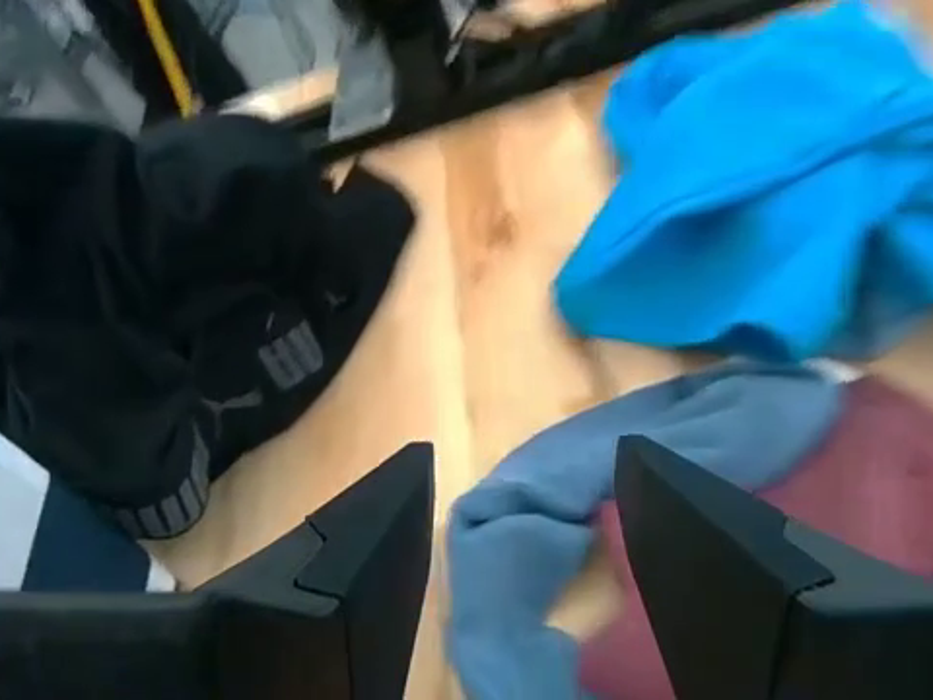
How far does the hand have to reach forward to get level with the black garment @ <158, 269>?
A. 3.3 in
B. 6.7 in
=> B
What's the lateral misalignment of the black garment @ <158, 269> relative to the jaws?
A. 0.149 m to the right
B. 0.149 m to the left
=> B
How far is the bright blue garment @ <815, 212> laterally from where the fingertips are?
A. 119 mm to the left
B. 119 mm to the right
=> B
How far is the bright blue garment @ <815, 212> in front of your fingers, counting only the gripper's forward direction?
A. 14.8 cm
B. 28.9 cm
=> A
